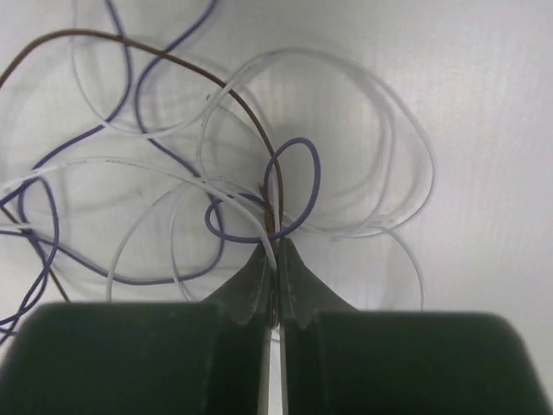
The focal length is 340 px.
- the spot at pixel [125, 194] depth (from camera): 158 mm
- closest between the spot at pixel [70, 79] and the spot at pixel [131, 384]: The spot at pixel [131, 384]
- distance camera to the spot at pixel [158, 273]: 170 mm
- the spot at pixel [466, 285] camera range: 158 mm
